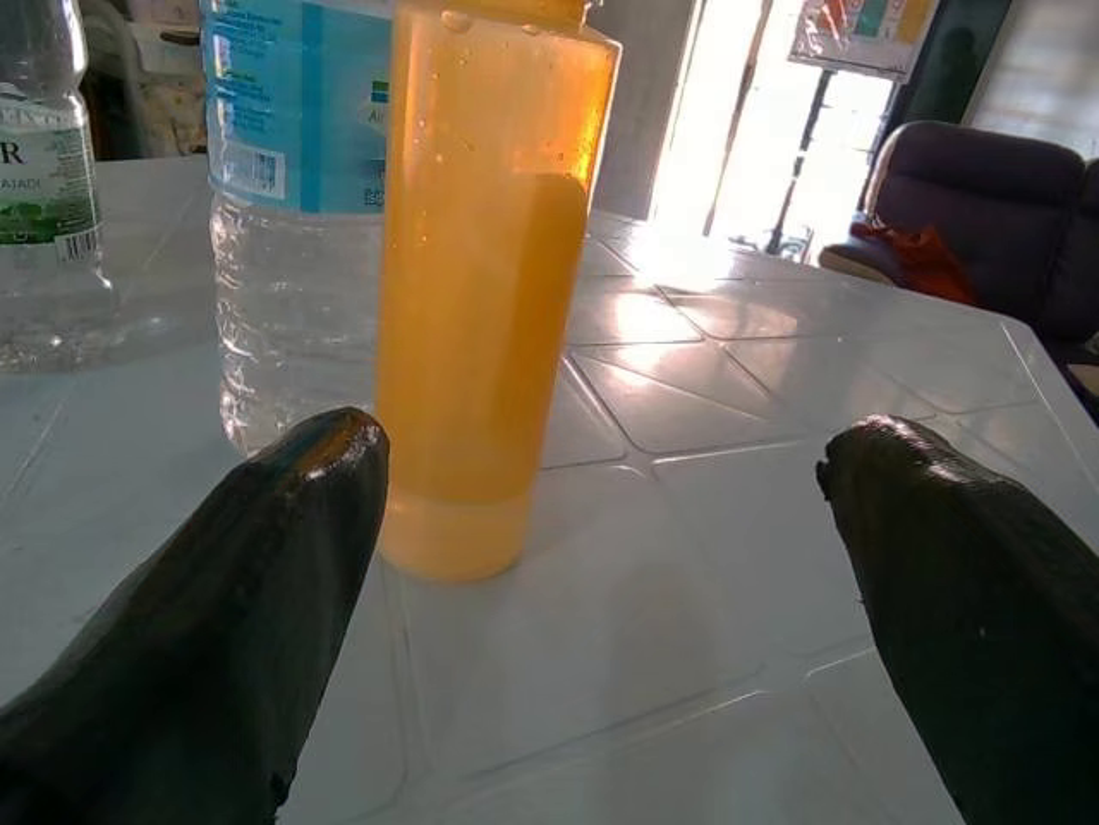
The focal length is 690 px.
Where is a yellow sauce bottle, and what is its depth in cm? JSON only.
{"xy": [502, 81], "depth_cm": 13.9}
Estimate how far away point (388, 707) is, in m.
0.161
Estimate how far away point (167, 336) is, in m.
0.306
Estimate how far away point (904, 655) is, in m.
0.082
